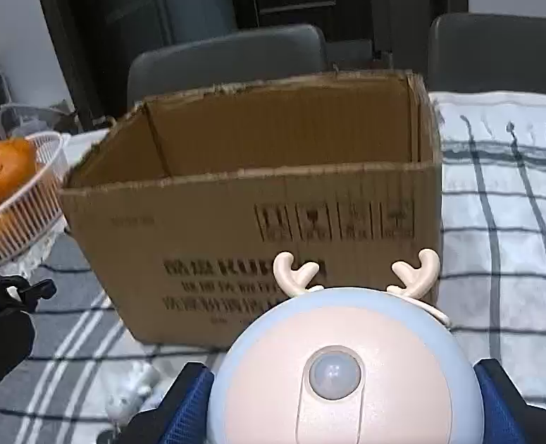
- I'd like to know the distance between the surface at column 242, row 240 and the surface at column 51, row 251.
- 34.6 centimetres
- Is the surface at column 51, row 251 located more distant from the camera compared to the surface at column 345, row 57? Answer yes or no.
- no
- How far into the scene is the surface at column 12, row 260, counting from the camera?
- 49.3 centimetres
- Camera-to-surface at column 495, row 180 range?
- 41.6 centimetres
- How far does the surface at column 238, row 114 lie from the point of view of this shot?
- 34.4 centimetres
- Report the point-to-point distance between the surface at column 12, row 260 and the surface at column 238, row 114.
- 37.1 centimetres
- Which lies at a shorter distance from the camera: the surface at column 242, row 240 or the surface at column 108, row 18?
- the surface at column 242, row 240
